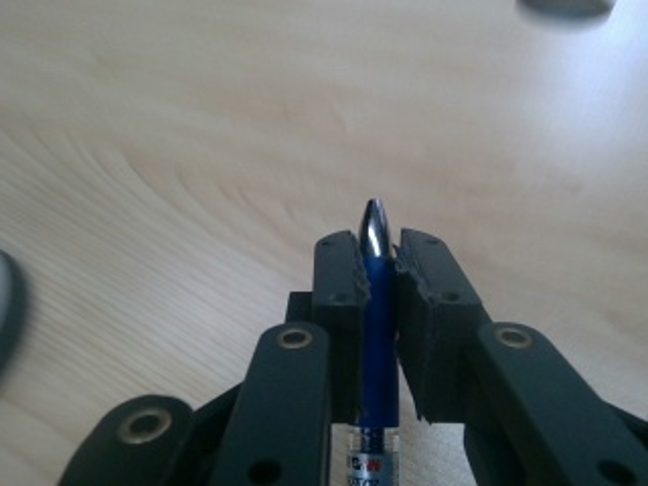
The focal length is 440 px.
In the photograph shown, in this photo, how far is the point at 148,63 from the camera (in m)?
0.24

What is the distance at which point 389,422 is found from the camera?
3.65 inches

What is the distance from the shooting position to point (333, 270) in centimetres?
8.7

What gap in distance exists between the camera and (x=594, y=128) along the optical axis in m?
0.18

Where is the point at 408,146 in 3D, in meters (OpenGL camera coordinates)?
(0.036, 0.041, -0.188)

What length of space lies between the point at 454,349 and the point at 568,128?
0.499ft

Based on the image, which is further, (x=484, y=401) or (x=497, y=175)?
(x=497, y=175)

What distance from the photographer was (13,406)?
0.14 m

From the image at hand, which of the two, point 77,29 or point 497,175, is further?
point 77,29

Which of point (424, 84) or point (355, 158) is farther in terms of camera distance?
point (424, 84)

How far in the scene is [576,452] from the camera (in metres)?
0.05

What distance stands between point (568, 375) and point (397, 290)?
4.0 cm

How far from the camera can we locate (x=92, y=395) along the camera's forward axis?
142 millimetres

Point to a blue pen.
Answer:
(377, 304)

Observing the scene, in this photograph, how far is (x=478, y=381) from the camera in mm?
70

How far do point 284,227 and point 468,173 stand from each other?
0.08 meters

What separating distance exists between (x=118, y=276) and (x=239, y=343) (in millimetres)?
56

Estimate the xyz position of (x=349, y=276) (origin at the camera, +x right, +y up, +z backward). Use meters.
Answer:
(0.005, -0.006, -0.085)
